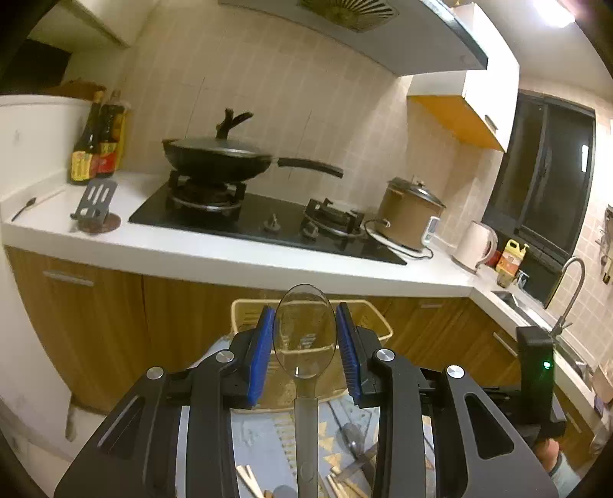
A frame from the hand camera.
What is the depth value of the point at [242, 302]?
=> About 24.3 cm.
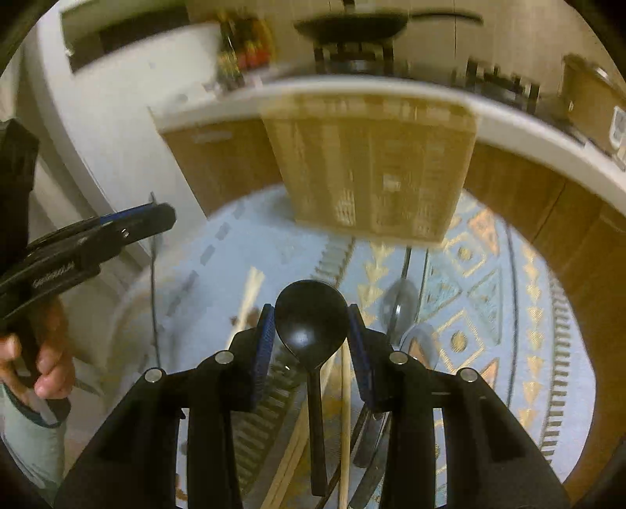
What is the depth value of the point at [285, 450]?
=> About 14.7 cm.
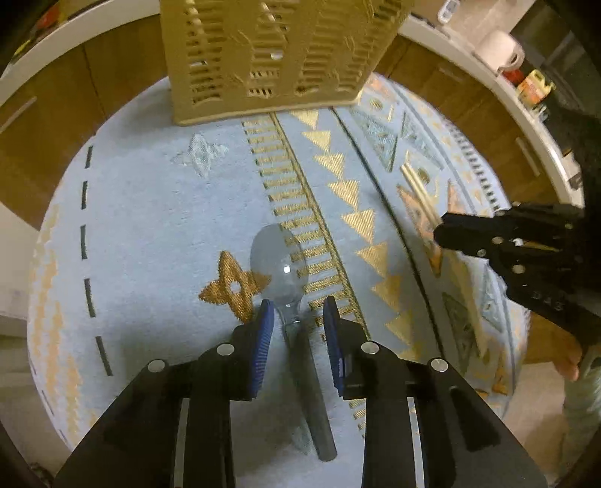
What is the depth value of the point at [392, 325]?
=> About 14.9 cm.
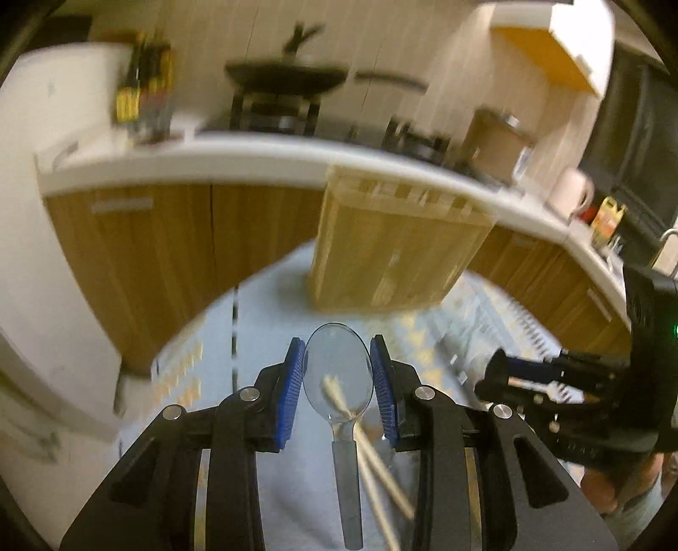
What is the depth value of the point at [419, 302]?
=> About 32.2 cm.
